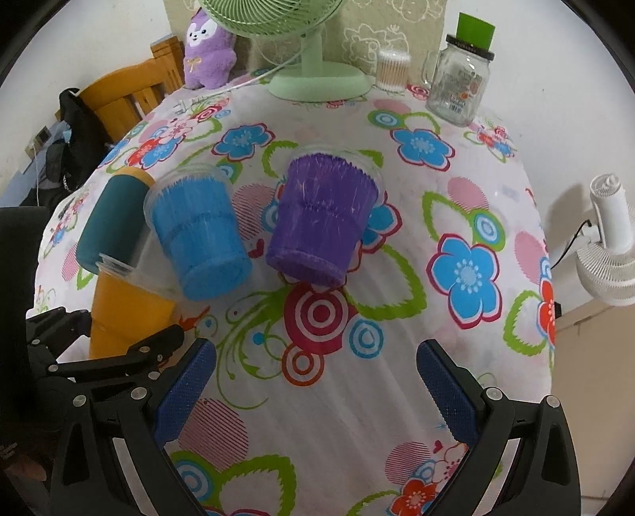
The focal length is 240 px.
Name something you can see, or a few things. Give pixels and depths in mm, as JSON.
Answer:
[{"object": "purple cup", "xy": [324, 216], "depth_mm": 140}]

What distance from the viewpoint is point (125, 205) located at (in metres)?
0.18

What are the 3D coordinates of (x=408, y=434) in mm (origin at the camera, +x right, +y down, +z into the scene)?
(65, 114, 133)

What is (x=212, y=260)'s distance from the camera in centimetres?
13.8

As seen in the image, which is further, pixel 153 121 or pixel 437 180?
pixel 153 121

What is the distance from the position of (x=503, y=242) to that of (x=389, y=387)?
183 mm

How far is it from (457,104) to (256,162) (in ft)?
0.96

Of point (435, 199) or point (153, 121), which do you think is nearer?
point (435, 199)

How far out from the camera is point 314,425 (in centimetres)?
14.1

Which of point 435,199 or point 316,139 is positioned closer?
point 435,199

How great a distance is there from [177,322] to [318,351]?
0.12 m

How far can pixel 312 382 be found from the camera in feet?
0.50

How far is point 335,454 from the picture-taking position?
13.1cm

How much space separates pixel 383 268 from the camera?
0.19 metres

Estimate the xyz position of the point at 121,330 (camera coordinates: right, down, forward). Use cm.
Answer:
(-13.1, 4.0, 12.3)

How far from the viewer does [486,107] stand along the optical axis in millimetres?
322

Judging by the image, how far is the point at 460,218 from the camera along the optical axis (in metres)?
0.21

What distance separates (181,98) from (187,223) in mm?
454
